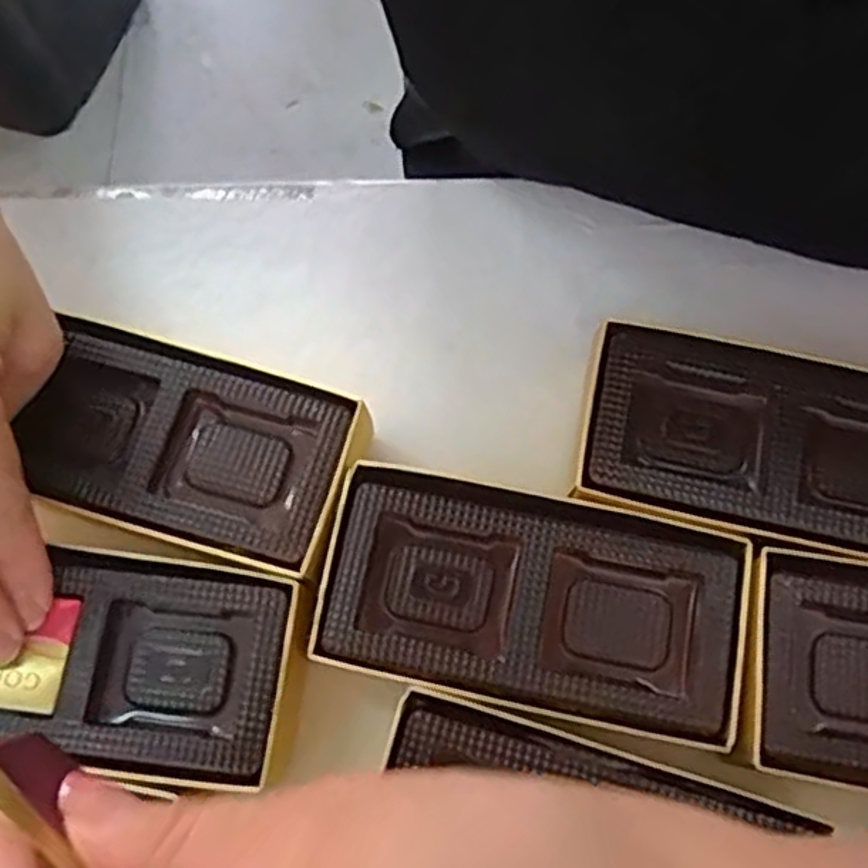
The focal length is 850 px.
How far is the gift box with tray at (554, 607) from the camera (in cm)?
24.8
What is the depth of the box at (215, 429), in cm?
26.4
